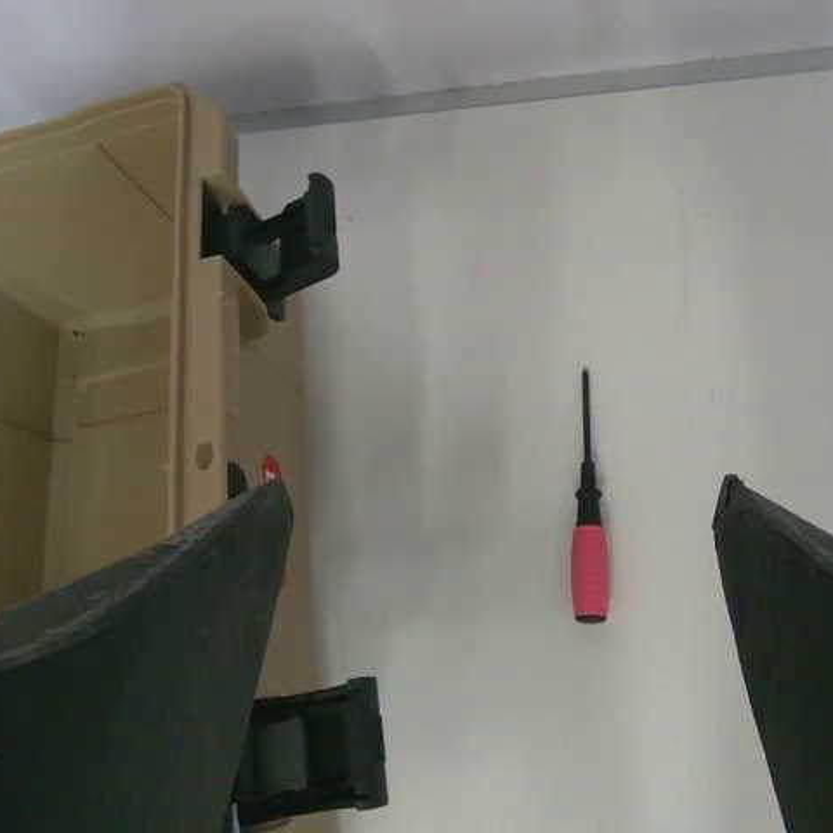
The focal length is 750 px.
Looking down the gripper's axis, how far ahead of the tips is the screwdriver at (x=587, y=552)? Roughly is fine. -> About 13cm, forward only.
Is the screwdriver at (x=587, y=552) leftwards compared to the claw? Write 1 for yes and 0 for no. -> 0
